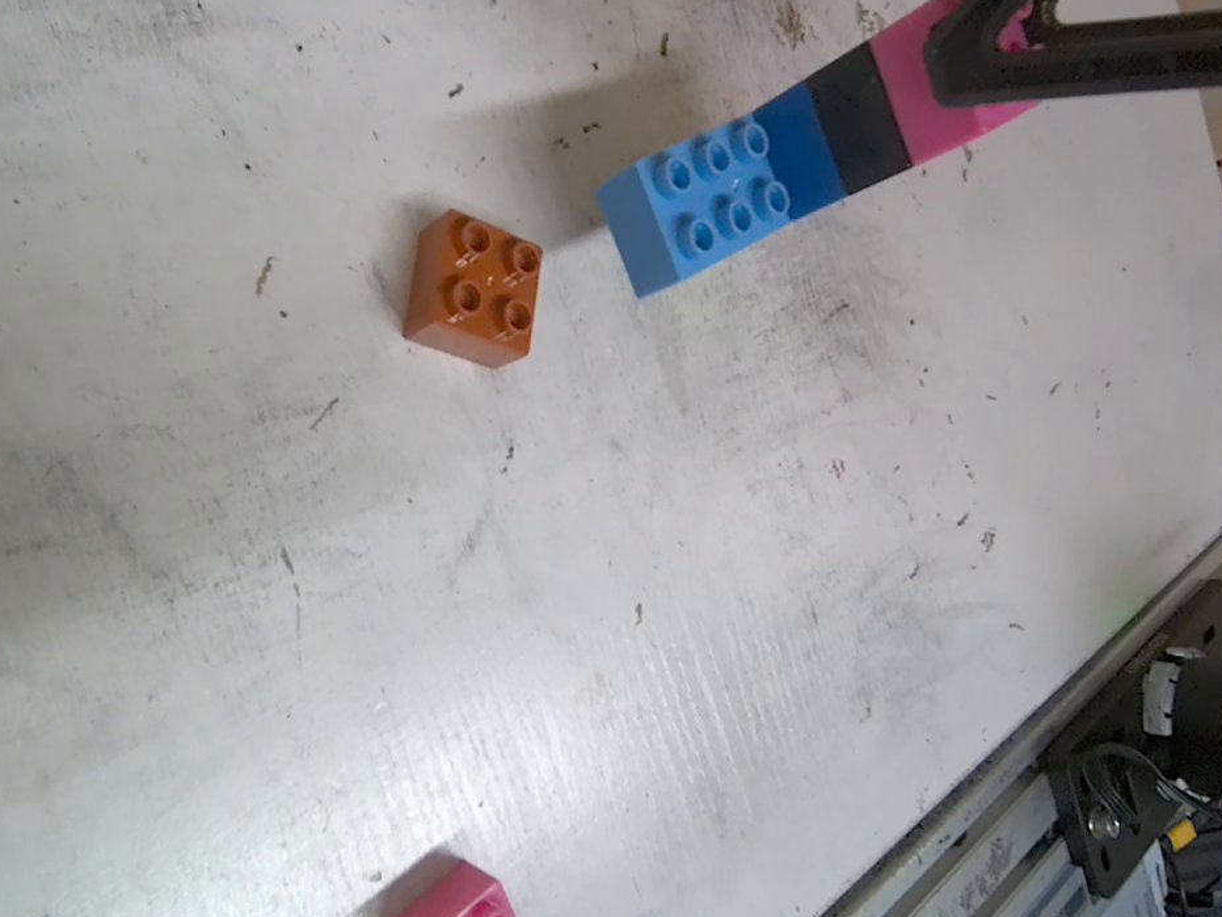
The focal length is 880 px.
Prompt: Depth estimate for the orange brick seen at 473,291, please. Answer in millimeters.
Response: 238 millimeters.

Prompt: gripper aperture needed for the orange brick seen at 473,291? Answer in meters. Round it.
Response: 0.03 meters.

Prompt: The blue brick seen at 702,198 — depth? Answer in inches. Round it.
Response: 10 inches.

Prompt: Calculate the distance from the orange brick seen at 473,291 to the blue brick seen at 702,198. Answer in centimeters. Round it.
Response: 7 centimeters.

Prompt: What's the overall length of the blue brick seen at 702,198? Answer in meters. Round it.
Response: 0.05 meters.

